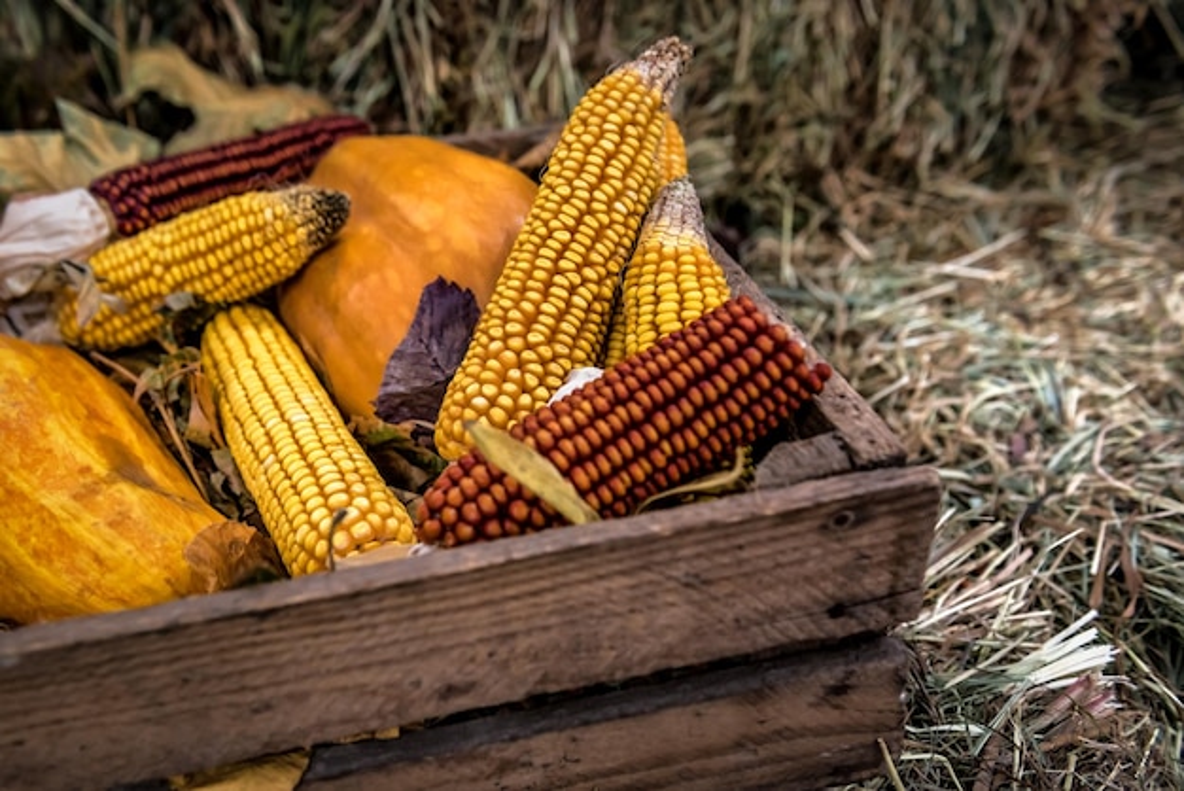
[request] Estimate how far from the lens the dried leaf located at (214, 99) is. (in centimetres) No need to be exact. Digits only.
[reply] 108
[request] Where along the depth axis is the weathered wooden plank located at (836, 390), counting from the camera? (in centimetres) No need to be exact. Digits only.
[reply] 74
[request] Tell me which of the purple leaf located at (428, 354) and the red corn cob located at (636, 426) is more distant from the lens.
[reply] purple leaf
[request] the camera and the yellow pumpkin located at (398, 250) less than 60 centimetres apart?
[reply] No.
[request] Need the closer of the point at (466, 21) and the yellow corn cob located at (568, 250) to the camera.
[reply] yellow corn cob located at (568, 250)
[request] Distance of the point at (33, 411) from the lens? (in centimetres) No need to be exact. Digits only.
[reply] 78
